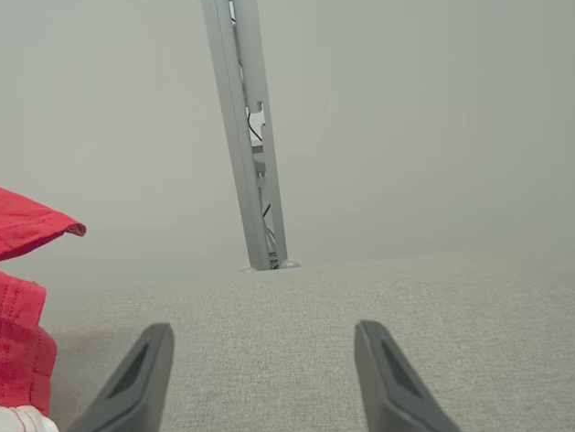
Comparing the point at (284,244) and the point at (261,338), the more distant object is the point at (284,244).
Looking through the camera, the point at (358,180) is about 28.6 inches away.
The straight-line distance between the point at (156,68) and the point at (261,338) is 19.0 inches.
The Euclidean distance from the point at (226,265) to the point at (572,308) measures 21.1 inches.
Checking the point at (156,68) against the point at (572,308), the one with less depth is the point at (572,308).
